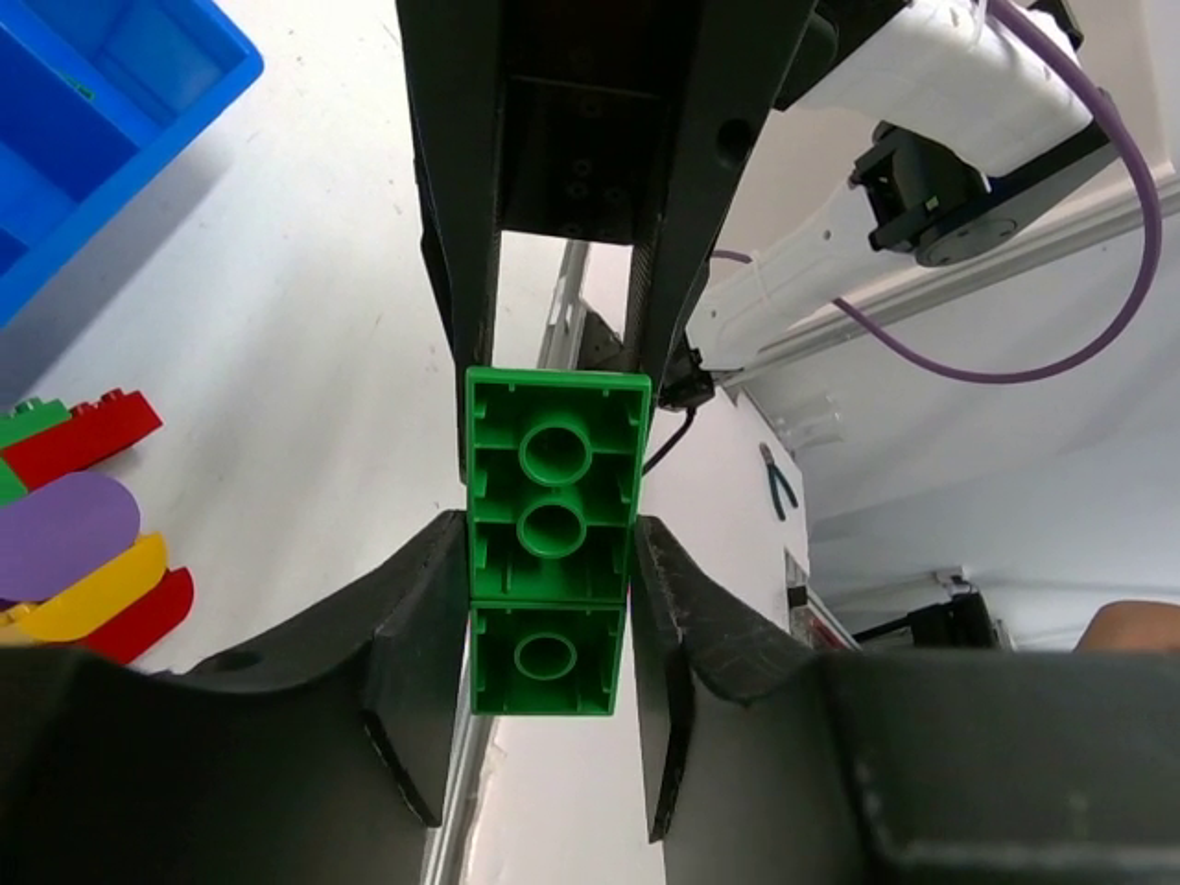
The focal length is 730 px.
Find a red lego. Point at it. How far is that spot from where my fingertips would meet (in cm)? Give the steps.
Where the fingertips would meet: pixel (549, 531), depth ~ 14.9 cm
Red lego: pixel (107, 424), depth ~ 31.1 cm
Forward = object depth - fingertip depth = 31.1 - 14.9 = 16.2 cm
Right of the fingertips ~ -19.7 cm
Down from the fingertips ~ -2.7 cm
Straight-line distance = sqrt(forward**2 + right**2 + down**2) = sqrt(16.2**2 + (-19.7)**2 + (-2.7)**2) = 25.6 cm
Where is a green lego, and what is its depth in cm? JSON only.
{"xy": [542, 659], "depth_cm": 15.4}
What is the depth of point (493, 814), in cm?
45.1
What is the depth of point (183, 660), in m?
0.335
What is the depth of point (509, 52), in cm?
15.3
